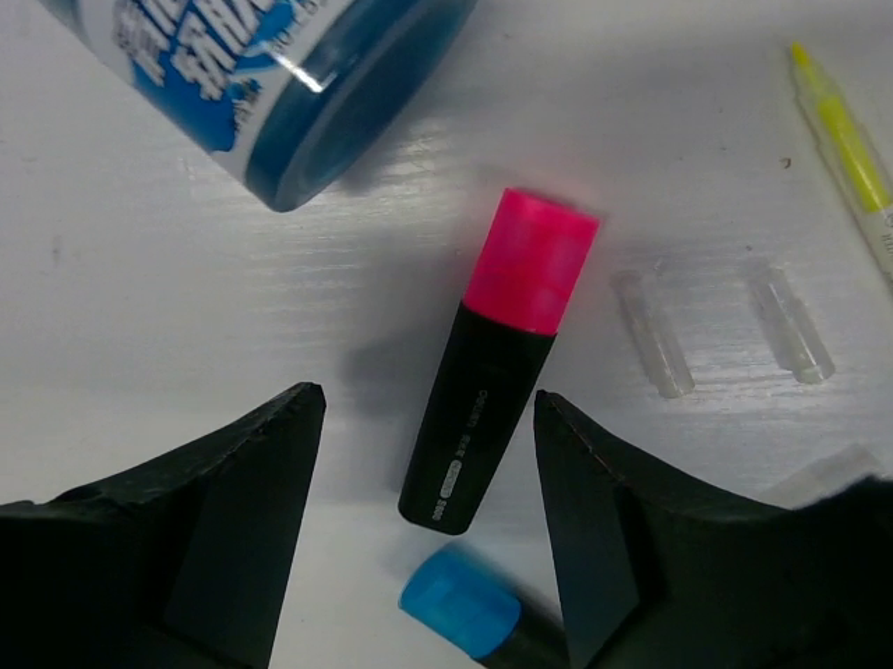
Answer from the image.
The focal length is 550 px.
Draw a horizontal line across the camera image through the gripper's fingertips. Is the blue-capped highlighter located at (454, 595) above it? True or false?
False.
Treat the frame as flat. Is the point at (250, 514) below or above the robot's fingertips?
In the frame, the point at (250, 514) is below the robot's fingertips.
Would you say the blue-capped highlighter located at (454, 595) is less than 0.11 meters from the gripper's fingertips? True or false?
True.
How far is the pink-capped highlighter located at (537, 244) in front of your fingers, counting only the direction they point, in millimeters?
Approx. 22 millimeters.
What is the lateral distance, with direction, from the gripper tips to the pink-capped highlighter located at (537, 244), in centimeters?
From here, 2.8 centimeters right.
